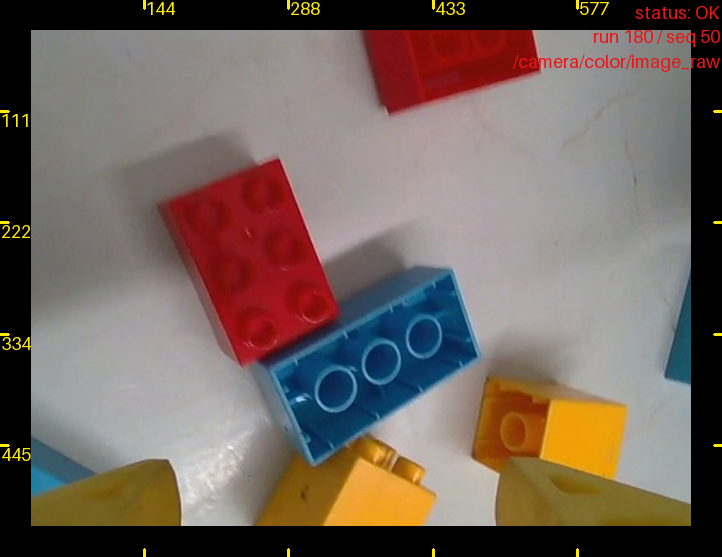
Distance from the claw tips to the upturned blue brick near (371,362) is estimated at 78 mm.
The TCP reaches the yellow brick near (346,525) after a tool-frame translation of 3 mm right, 56 mm down and 41 mm forward.
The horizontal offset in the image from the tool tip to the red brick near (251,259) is 22 mm left.
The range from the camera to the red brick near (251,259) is 150 mm.
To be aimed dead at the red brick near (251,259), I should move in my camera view up.
